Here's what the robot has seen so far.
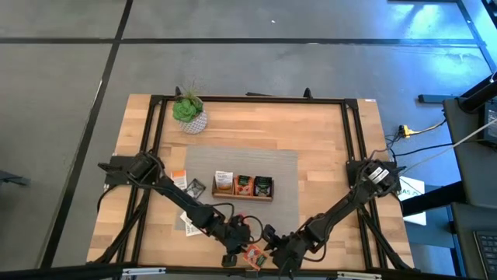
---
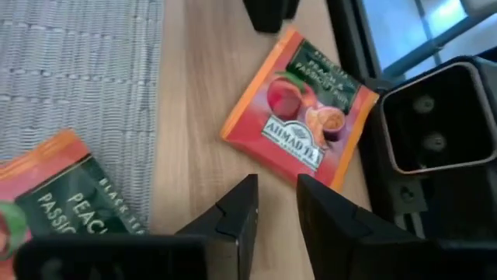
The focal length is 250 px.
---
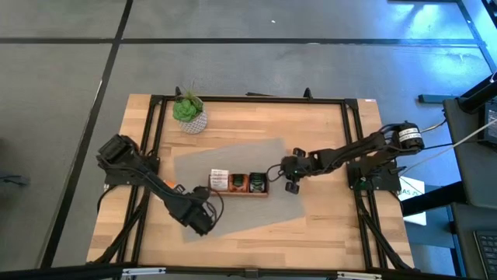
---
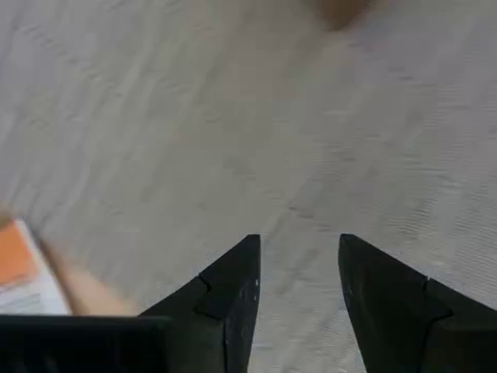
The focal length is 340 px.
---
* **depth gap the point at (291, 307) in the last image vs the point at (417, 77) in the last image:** 24 millimetres
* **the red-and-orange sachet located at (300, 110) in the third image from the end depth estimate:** 133 millimetres
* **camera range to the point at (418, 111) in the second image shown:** 117 millimetres
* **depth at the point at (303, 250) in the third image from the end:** 121 millimetres
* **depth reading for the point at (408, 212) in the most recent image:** 121 millimetres
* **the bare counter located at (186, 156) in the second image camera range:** 112 millimetres
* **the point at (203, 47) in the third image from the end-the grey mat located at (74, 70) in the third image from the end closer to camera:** the grey mat located at (74, 70) in the third image from the end
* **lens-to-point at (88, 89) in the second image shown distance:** 105 millimetres
